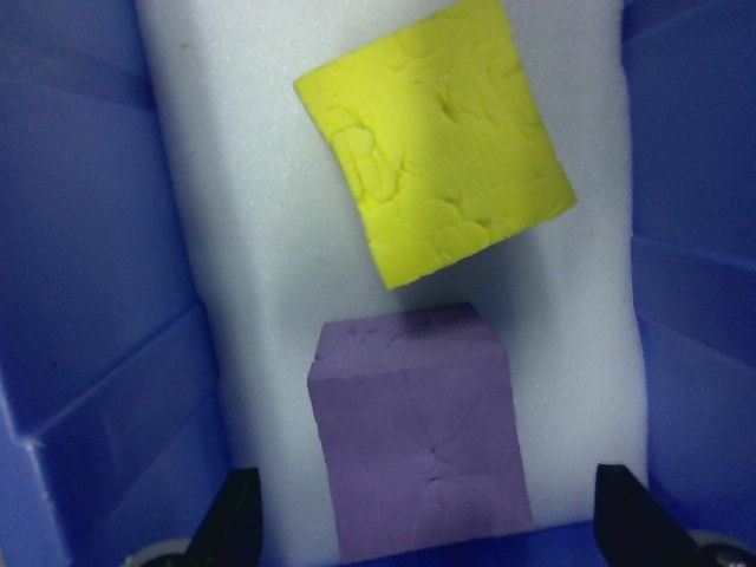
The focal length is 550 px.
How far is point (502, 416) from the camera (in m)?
0.16
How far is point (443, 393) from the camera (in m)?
0.16
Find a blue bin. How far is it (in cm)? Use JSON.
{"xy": [116, 463], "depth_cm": 13.8}
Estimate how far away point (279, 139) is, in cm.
20.0
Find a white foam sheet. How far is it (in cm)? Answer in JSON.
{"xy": [281, 262], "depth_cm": 20.7}
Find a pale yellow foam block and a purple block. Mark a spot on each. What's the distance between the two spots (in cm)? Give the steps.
Pale yellow foam block: at (427, 115), depth ≈ 14.5 cm
Purple block: at (410, 390), depth ≈ 15.6 cm
Offset in the image plane ≈ 7.5 cm
Depth offset = 15.6 - 14.5 = 1.1 cm
Distance = √(offset in the image plane² + depth offset²) = √(7.5² + 1.1²) = 7.6 cm
